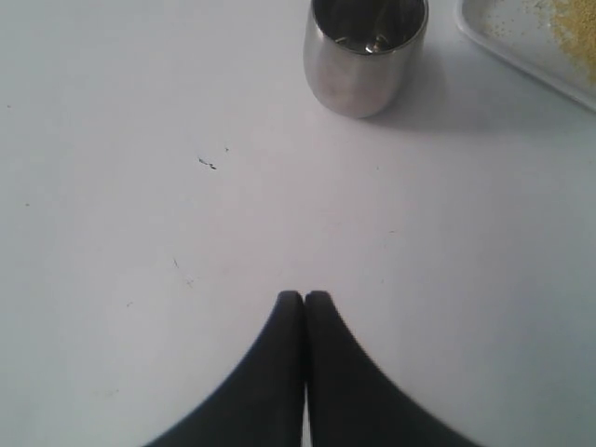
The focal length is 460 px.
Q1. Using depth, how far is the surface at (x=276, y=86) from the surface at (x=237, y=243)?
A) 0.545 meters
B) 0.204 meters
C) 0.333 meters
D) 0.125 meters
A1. D)

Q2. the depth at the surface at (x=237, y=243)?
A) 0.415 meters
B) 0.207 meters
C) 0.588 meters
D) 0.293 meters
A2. D)

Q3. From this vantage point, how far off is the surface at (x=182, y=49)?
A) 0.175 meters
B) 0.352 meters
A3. B)

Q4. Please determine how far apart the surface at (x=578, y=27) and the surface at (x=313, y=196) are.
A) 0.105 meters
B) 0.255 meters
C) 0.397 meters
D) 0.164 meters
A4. B)

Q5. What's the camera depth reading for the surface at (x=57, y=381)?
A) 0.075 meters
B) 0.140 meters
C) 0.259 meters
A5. C)

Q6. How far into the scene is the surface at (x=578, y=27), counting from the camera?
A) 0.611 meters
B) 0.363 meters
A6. B)

